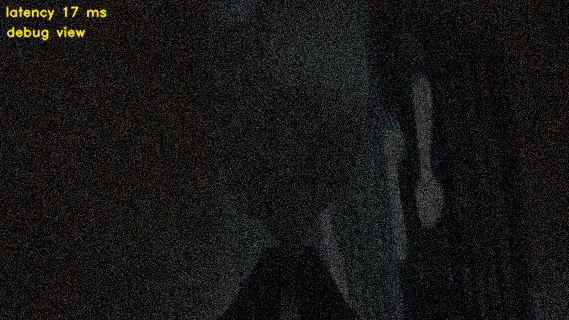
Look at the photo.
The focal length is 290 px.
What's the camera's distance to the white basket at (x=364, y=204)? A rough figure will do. 25 centimeters
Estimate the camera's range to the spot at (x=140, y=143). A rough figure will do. 28 centimeters
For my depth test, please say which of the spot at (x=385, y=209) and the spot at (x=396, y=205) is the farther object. the spot at (x=396, y=205)
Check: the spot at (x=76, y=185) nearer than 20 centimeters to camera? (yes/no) no
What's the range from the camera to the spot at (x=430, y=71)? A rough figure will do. 31 centimeters
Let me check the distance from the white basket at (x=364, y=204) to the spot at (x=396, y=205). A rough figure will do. 8 centimeters
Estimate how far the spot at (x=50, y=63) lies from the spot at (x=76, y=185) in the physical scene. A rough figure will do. 12 centimeters
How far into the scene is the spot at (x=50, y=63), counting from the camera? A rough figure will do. 27 centimeters
